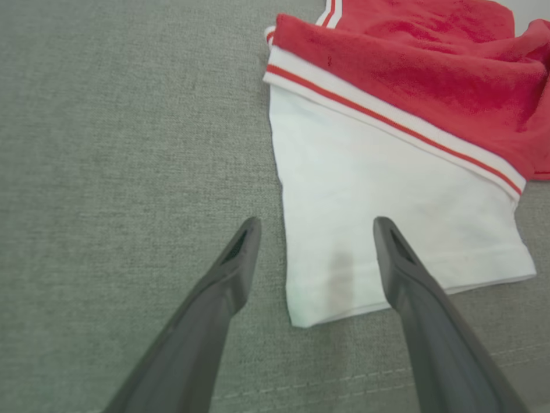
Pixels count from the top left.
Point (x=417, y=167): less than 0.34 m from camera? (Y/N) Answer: Y
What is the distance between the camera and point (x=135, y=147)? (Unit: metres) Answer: approx. 0.126 m
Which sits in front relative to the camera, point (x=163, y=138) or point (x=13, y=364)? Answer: point (x=13, y=364)
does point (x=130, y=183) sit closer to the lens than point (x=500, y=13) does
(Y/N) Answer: Y
